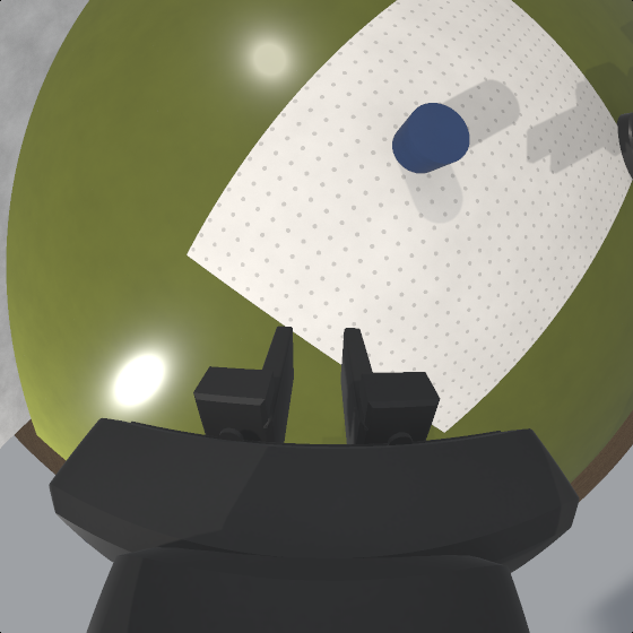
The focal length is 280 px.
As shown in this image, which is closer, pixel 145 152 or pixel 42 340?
pixel 145 152

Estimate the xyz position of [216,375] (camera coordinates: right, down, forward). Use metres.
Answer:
(-0.023, 0.014, 0.061)

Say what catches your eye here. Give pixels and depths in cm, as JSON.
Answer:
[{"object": "cylinder", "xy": [431, 138], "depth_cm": 12.6}]

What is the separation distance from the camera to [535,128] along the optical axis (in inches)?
5.74

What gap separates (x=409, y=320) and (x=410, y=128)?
143 millimetres

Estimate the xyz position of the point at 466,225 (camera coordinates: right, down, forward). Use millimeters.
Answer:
(115, -70, 185)

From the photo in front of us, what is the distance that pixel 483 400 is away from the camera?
243mm

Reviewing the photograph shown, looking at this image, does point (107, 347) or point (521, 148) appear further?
point (107, 347)

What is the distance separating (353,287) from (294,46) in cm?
20.3

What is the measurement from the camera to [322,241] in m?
0.197

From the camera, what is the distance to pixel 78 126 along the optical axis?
16.1 cm

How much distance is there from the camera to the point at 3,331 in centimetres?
27.6

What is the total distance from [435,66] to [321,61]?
0.292 ft

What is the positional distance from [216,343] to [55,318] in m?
0.240

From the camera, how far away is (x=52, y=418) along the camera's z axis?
32.0 cm

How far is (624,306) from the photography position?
0.192 meters

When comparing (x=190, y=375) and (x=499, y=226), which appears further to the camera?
(x=190, y=375)

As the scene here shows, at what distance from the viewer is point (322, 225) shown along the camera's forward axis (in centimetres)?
19.3
